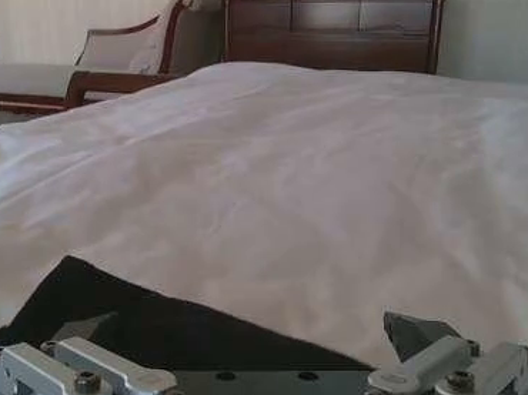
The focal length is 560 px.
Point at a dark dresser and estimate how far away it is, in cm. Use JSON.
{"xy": [367, 27], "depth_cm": 282.2}
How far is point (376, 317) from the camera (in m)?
0.328
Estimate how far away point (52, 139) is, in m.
0.698
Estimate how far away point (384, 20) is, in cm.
278.5
